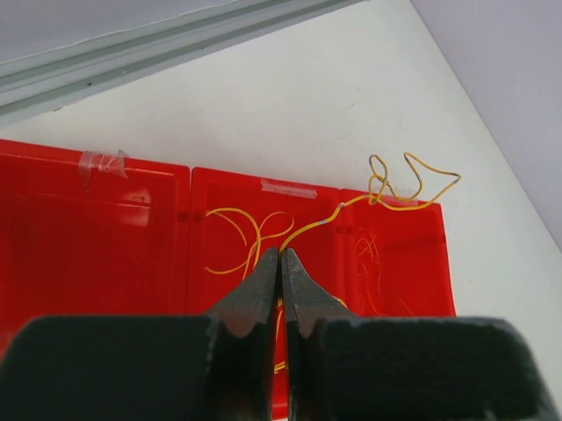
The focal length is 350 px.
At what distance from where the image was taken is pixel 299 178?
1.171ft

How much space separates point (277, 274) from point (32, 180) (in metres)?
0.182

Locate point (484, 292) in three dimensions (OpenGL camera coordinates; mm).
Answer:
(263, -100, -446)

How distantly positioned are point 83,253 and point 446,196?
1.380 ft

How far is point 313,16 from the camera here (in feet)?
1.421

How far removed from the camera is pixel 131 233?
0.878 feet

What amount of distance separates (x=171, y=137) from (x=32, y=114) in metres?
0.105

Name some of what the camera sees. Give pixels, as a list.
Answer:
- yellow cable [330,219]

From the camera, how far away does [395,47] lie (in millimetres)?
483

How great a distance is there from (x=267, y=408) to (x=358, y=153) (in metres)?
0.359

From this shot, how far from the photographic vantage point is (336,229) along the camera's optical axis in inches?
10.53

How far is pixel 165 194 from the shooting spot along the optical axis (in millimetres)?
225

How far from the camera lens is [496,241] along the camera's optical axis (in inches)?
19.06

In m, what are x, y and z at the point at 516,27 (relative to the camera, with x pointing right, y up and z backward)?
(0.310, 0.250, -0.452)

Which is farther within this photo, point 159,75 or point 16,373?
point 159,75

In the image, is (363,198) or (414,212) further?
(414,212)

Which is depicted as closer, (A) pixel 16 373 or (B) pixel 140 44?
(A) pixel 16 373

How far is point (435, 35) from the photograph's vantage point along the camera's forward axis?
1.732ft
